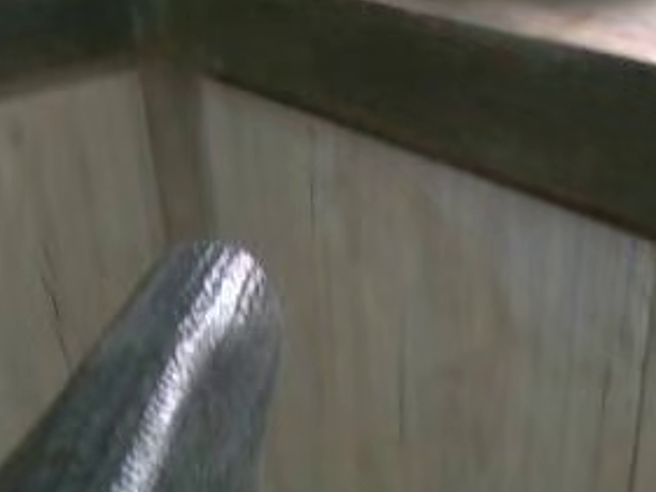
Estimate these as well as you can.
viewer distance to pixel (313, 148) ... 24 inches.
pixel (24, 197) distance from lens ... 27 inches.
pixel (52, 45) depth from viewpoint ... 26 inches.
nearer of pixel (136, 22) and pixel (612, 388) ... Pixel (612, 388).
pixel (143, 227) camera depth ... 30 inches.
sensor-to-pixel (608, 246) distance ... 18 inches.
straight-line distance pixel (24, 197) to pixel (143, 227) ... 4 inches.
